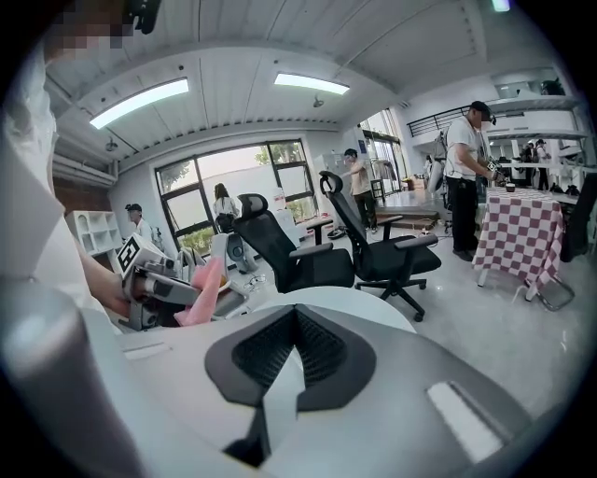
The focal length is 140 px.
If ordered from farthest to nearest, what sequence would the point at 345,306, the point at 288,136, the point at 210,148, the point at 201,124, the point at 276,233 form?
the point at 288,136, the point at 210,148, the point at 201,124, the point at 276,233, the point at 345,306

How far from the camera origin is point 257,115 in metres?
2.53

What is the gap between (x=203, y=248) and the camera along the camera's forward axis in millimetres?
3034

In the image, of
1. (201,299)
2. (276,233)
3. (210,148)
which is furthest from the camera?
(210,148)

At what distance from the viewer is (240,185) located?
3.26 metres

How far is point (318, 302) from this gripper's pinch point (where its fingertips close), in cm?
34.8

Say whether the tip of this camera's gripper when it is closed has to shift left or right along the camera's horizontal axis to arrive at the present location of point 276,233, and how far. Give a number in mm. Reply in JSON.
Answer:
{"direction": "left", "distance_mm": 175}

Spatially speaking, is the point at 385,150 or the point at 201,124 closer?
the point at 201,124

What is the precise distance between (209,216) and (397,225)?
13.836 ft

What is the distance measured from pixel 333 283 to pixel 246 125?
3.77 m

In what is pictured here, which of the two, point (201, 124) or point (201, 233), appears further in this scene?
point (201, 233)

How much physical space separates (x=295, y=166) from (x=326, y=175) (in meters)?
3.29

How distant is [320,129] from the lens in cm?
345.5

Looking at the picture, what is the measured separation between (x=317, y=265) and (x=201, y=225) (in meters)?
3.14

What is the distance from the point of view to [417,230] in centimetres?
213.3

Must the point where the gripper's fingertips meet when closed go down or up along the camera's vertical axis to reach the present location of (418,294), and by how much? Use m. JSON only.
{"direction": "down", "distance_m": 0.473}

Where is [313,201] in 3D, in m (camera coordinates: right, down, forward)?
(0.458, -1.055, 3.984)

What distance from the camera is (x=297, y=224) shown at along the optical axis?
12.151 feet

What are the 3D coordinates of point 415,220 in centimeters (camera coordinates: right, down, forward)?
(230.0, -32.9, 227.5)

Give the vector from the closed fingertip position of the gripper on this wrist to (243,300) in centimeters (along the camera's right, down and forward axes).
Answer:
(-41.8, 43.8, 90.5)

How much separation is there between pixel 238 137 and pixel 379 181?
13.726 ft

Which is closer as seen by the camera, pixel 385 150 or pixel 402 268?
pixel 402 268

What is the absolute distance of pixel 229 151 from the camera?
3.06 meters

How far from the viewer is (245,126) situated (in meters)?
2.70

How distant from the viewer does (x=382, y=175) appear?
4124mm

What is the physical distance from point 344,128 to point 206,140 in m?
3.84

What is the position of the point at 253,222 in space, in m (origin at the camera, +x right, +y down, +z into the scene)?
(-0.332, -0.110, 1.010)
